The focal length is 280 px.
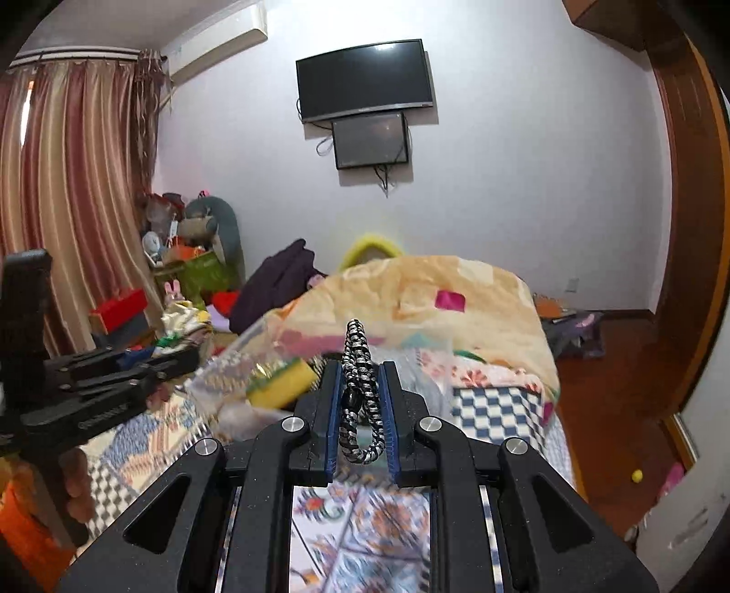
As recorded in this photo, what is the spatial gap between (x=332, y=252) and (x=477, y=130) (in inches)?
44.41

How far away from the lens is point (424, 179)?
55.52 inches

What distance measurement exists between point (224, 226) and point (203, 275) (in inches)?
13.93

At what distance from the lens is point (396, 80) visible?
1.135 metres

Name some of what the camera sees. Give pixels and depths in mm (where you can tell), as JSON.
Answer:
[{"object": "clear box", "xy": [237, 360]}, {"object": "cloth", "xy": [182, 319]}, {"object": "yellow sponge", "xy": [283, 381], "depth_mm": 243}]

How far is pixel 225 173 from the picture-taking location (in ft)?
5.379

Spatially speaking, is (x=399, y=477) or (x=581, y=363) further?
(x=581, y=363)

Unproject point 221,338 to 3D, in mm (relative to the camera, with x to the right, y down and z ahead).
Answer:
(-552, 146, 1050)

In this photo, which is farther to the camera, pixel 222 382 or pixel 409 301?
pixel 409 301

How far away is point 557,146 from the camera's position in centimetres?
110.6

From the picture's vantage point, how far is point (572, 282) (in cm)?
141.1

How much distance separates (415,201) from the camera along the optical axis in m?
1.475

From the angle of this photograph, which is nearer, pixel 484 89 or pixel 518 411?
pixel 518 411

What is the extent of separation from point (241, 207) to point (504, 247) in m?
1.692

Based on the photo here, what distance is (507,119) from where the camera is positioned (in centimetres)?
113.3

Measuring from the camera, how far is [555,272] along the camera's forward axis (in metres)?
1.422

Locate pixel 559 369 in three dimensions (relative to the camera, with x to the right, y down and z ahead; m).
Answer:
(1.021, 0.337, 1.124)

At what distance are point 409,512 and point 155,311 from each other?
6.345 ft
